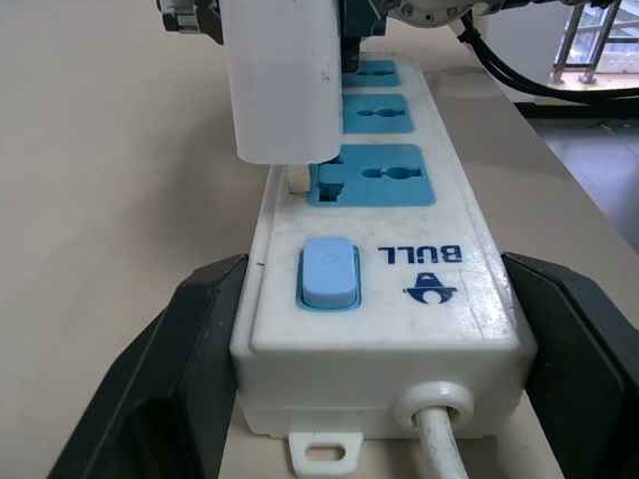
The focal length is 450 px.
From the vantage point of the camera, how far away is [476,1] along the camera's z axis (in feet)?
0.74

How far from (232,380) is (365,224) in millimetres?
47

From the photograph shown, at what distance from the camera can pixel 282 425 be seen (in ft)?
0.31

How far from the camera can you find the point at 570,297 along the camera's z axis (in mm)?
74

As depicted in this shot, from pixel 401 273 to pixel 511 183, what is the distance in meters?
0.11

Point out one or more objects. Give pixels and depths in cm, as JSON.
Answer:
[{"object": "charger", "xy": [281, 69], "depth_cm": 8.1}]

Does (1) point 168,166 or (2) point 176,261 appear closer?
(2) point 176,261

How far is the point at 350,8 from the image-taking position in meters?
0.09

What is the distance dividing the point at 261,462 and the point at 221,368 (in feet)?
0.10

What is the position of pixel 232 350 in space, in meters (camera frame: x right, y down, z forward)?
(-0.016, 0.021, 0.083)

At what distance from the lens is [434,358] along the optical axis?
0.266ft

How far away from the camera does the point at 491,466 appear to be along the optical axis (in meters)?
0.09

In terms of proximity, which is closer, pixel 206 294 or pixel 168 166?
pixel 206 294

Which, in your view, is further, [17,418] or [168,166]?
[168,166]

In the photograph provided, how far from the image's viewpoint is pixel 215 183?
0.574 feet

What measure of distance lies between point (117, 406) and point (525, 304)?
0.243 feet

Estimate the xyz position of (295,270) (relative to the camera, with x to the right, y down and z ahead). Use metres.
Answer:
(-0.005, 0.007, 0.095)

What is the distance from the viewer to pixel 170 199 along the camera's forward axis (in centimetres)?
16.6
